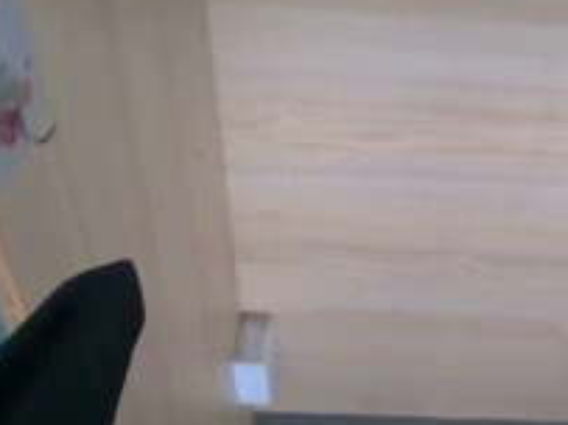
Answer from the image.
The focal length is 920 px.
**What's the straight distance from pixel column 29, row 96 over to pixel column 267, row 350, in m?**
0.686 metres

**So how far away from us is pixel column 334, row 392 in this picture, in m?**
1.238 metres

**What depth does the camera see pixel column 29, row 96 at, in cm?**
46.5 centimetres

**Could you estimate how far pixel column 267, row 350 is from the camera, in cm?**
111.0 centimetres

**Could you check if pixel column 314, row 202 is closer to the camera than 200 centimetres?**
yes

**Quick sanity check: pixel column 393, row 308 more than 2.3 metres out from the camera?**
no

